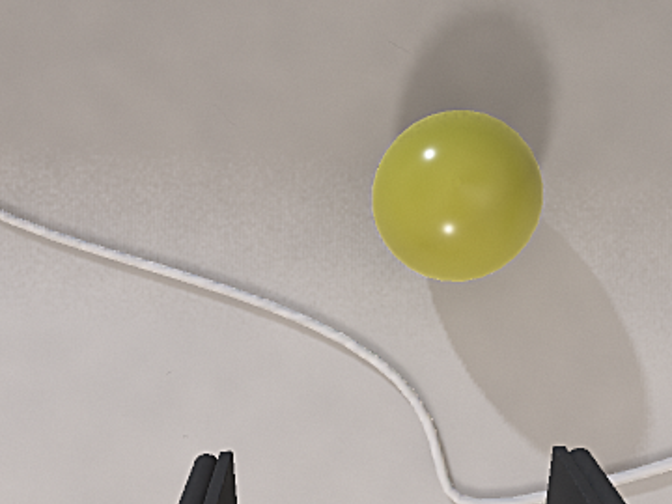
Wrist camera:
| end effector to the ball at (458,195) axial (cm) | 10.9 |
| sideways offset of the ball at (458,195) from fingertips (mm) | right by 31 |
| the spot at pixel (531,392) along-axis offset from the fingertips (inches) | 5.5 |
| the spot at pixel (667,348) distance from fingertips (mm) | 192 |
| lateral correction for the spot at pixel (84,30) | left |
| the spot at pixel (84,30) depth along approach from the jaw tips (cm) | 23.7 |
